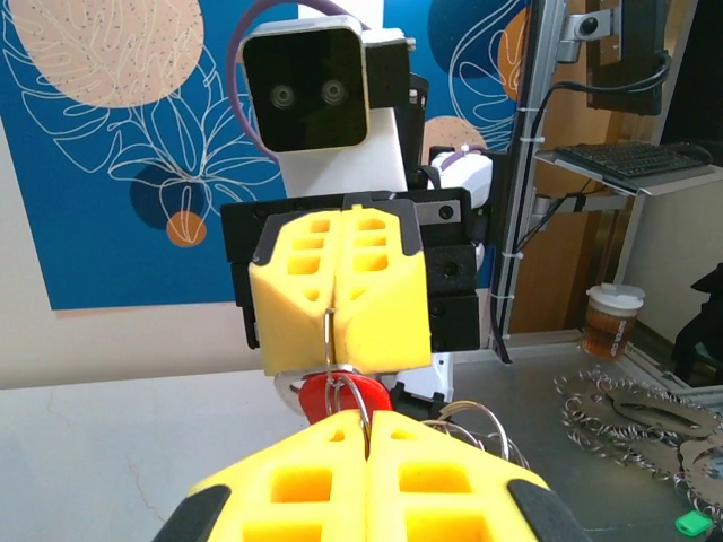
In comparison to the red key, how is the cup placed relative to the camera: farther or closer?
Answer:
farther
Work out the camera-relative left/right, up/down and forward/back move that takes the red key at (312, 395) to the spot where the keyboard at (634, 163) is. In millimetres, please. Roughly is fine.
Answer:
right 436 mm; up 197 mm; forward 578 mm
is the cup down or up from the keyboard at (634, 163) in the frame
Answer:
down
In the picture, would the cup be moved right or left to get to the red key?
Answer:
left
